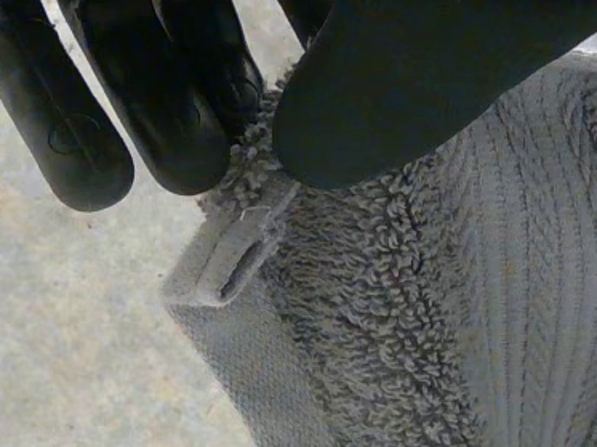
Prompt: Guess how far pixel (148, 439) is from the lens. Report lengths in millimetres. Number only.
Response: 626

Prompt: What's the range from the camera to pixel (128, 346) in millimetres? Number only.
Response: 629

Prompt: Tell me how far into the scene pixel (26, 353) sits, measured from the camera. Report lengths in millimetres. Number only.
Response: 607

